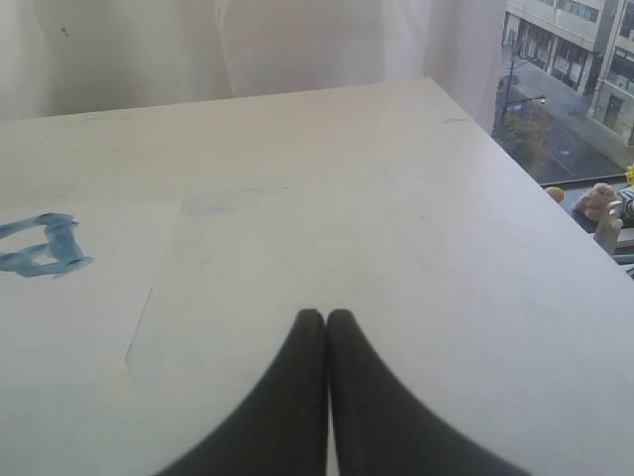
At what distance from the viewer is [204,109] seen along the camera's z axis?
0.682 metres

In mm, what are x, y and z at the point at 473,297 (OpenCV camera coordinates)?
(113, 57, 353)

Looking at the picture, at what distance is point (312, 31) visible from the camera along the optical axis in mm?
744

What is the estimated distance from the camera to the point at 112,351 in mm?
333

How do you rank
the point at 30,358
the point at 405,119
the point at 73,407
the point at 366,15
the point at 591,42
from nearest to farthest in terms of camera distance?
the point at 73,407 → the point at 30,358 → the point at 405,119 → the point at 366,15 → the point at 591,42

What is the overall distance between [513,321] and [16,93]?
2.540ft

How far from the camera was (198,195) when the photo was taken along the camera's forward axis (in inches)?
19.40

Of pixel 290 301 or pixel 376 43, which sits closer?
pixel 290 301

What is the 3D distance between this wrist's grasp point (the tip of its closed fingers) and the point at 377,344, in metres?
0.212

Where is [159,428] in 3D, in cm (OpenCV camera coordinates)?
(-9.0, 12.1, 28.3)

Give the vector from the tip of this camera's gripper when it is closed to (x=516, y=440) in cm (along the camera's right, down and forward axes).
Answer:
(10.6, 8.6, 14.4)

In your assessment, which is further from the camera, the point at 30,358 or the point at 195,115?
the point at 195,115

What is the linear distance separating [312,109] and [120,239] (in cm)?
32.3

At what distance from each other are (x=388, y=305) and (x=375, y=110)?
0.356m

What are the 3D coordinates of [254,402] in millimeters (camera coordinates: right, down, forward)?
(-10, 30, 80)

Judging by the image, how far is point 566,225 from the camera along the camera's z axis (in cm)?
41.6

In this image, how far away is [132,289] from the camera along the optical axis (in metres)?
0.383

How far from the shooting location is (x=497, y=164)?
0.509 m

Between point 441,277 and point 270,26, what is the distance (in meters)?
0.517

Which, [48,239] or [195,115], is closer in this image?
[48,239]

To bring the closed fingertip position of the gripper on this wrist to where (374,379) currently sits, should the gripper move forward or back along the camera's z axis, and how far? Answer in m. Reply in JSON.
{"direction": "back", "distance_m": 0.036}

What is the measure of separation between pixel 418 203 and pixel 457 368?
186 mm

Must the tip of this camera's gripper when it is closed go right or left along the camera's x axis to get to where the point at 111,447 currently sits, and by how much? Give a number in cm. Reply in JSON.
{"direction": "left", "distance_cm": 11.6}

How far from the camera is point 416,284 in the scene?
367 mm

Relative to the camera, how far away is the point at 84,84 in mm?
755

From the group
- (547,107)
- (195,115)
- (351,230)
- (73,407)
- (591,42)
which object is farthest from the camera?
(547,107)

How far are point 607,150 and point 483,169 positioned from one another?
2115 millimetres
